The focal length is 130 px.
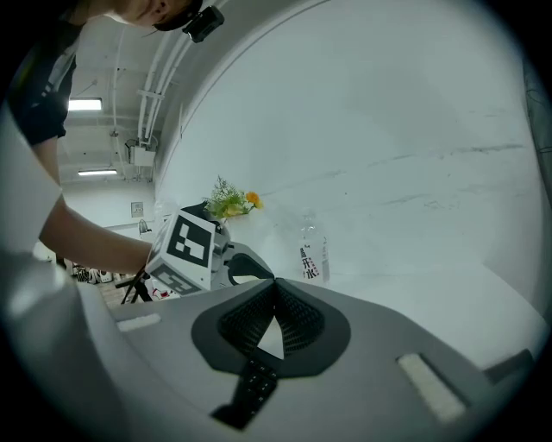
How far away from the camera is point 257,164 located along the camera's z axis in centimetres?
51.4

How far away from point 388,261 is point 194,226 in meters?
0.430

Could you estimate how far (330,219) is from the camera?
1.198ft

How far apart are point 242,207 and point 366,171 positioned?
1.170 ft

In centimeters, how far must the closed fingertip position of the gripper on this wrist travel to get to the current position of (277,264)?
40.9

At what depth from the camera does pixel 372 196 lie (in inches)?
11.52

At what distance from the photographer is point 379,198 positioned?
0.283 meters

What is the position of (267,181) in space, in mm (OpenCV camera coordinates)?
(-36, -141, 491)

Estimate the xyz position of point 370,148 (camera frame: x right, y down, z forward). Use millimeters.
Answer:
(246, -186, 278)

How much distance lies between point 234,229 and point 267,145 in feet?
1.128

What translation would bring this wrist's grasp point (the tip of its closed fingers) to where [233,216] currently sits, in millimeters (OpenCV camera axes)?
(-123, -59, 270)

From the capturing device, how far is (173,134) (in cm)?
144.0

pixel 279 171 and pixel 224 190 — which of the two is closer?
pixel 224 190

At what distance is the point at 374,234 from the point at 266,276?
0.292 metres

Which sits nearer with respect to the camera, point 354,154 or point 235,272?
point 235,272

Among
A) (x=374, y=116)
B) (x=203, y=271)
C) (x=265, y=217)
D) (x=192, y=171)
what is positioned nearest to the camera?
(x=203, y=271)

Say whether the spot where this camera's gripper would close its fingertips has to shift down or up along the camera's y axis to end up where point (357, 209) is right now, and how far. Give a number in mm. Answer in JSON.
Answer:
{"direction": "up", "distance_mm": 77}

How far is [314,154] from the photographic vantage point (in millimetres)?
373

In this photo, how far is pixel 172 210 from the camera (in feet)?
3.764

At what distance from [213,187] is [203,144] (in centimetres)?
37.9

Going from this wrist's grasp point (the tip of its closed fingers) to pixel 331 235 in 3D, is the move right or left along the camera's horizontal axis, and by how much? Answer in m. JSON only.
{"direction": "right", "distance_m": 0.168}

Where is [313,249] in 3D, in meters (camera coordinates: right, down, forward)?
(0.073, 0.062, 0.255)

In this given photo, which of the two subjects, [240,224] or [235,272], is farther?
[240,224]

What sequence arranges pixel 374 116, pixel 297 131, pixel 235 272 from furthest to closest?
pixel 297 131 > pixel 374 116 > pixel 235 272

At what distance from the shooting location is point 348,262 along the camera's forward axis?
13.42 inches

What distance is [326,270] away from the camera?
0.856ft

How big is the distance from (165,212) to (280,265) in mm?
1334
